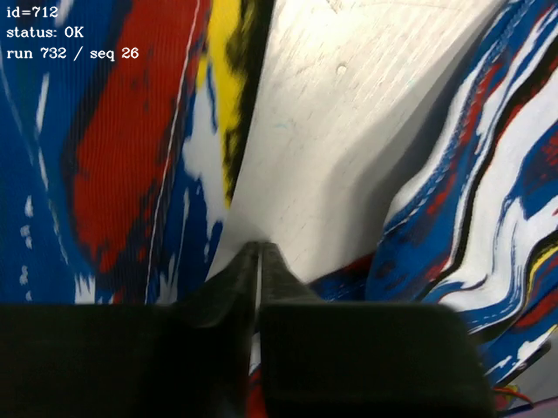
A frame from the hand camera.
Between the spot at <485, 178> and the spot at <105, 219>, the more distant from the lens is the spot at <485, 178>.
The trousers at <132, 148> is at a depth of one hundred eight millimetres.
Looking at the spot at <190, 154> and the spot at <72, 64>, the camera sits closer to the spot at <72, 64>.
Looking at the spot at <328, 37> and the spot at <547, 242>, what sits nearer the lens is the spot at <328, 37>.
